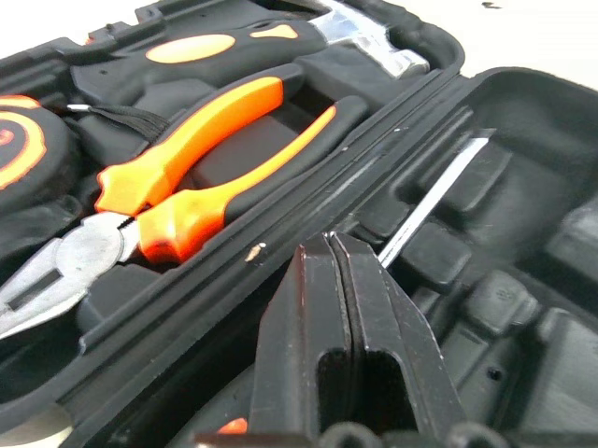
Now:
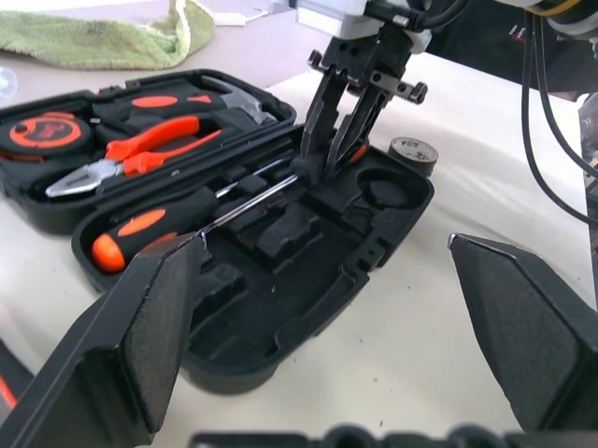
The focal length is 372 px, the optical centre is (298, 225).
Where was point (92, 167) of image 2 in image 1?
[67, 245]
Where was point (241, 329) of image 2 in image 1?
out of view
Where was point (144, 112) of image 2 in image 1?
[173, 76]
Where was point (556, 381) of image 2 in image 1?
on the gripper
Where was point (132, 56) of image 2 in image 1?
out of view
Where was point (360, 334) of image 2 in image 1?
out of view
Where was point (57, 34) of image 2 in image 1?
out of view
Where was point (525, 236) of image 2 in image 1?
out of view
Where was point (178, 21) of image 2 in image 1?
out of view
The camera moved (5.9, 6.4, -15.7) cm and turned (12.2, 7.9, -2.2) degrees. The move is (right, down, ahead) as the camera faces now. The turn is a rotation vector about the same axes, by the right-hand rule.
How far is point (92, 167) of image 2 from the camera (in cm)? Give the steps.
Match in image 1: (67, 245)
Lens distortion: small
With the camera's turn undone = (67, 245) rotated by (-12.2, -7.9, 2.2) degrees = (-24, 322)
Disparity in y = 322 − 167 = 155 px
Pixels from centre = 322 − 225 = 97 px
Depth = (focal length × move down − pixels from centre × move ahead) / disparity = (372 × 6.4 − 97 × (-15.7)) / 155 = (2380.8 − (-1522.9)) / 155 = 3903.7 / 155 = 25.2 cm
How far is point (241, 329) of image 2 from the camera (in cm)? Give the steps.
Match in image 1: out of view, so can't triangulate
Depth ≈ 18.6 cm
